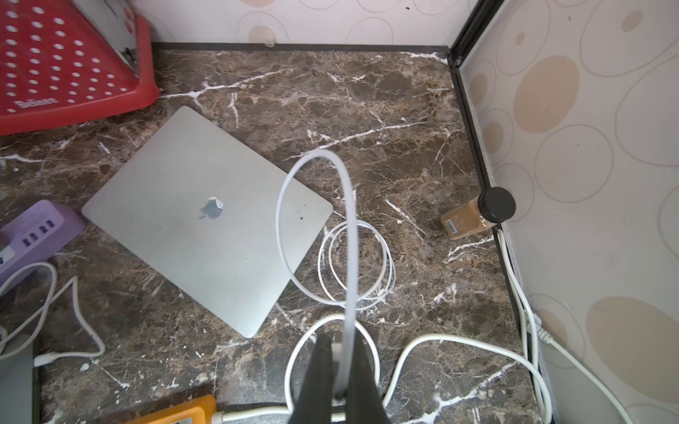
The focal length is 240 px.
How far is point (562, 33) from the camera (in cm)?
34.7
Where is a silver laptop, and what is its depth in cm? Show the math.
Pixel: (185, 205)
Opposite edges: (134, 155), (287, 271)
Size in pixels = sqrt((287 - 134)^2 + (271 - 155)^2) = 192 px
Actual size ≈ 29.4 cm
Depth = focal length * actual size / size in pixels = 240 * 29.4 / 192 = 36.8 cm
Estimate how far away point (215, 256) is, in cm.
34.1
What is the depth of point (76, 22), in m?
0.278
